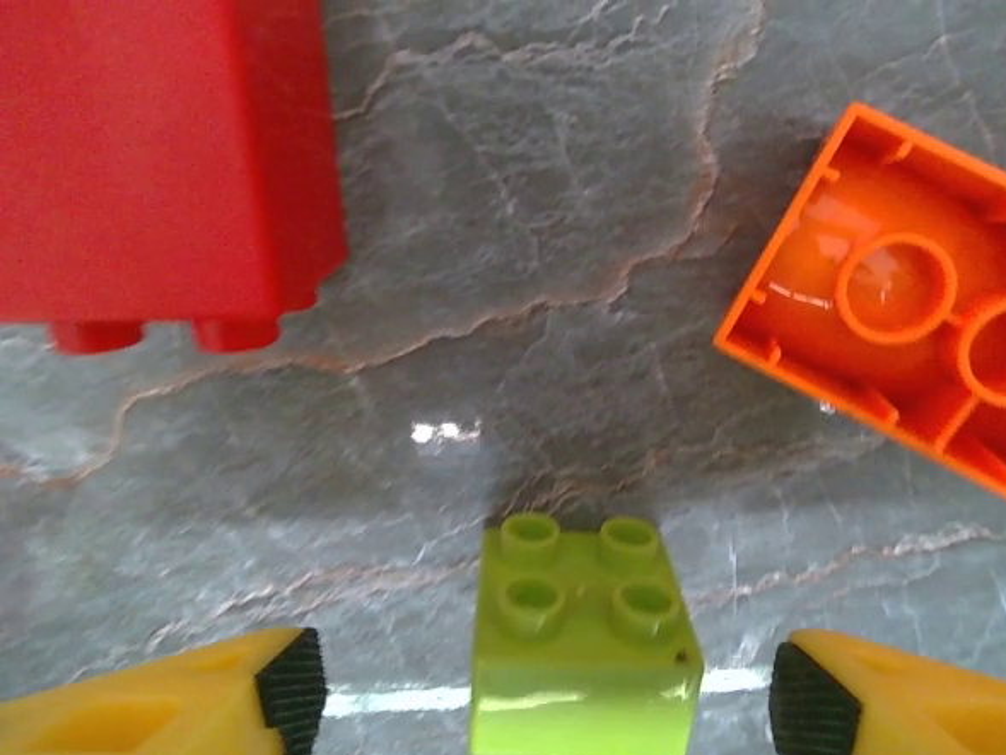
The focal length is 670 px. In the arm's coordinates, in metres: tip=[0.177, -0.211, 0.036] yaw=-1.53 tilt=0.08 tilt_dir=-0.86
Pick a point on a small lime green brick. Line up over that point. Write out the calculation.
Small lime green brick: at (586, 644)
Going straight down, the gripper lands at: (546, 660)
Gap right in the image ≈ 0.005 m
Gap up in the image ≈ 0.004 m
Image right, in the arm's axes = (cos(yaw), sin(yaw)) = (cos(-1.53), sin(-1.53)) = (0.041, -0.999)
Image up, in the arm's axes = (-sin(yaw), cos(yaw)) = (0.999, 0.041)
Move = gap right × image right + gap up × image up = 0.005 × (0.041, -0.999) + 0.004 × (0.999, 0.041) = (0.004, -0.005) m
New position = tip + move = (0.177, -0.211) + (0.004, -0.005) = (0.181, -0.216) m
Distance to move = √(0.004² + (-0.005)²) = 0.006 m
Already lined up (within 0.02 m)? 0.006 < 0.02, so yes
